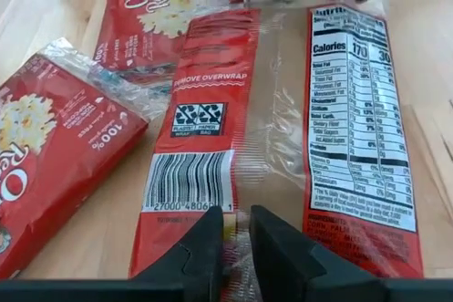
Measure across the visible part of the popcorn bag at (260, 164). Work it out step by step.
True span ≈ 10.1 cm
Endpoints: (148, 178), (404, 147)
Apparent span = √((404 - 148)² + (178 - 147)²) = 258 px
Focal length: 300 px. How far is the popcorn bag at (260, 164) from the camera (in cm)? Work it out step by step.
Distance from the camera = focal length · true span / apparent span = 300 · 10.1 / 258 = 11.7 cm
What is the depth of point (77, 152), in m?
0.140
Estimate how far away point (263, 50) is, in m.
0.146
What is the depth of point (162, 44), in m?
0.180
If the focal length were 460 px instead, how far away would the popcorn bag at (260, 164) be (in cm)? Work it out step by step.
Distance from the camera = focal length · true span / apparent span = 460 · 10.1 / 258 = 18.0 cm
